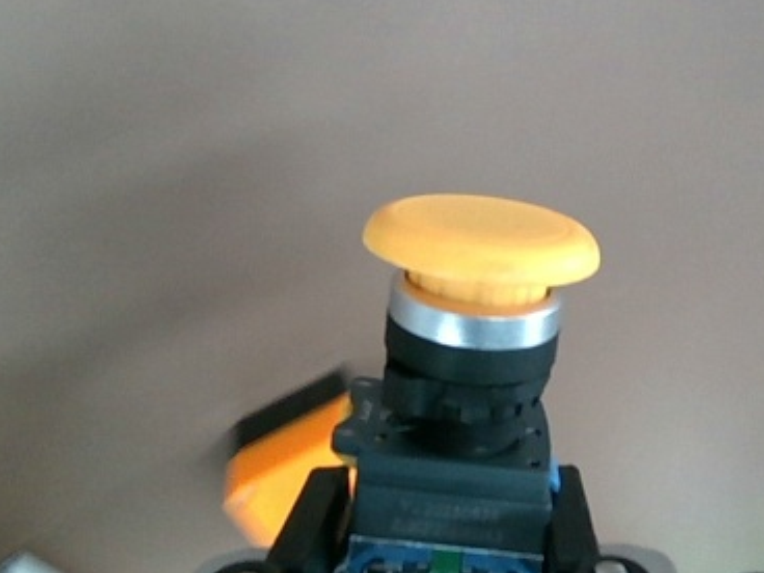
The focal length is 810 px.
Lengthwise, the small yellow-capped push button located at [488, 254] comes in at around 1.6in.
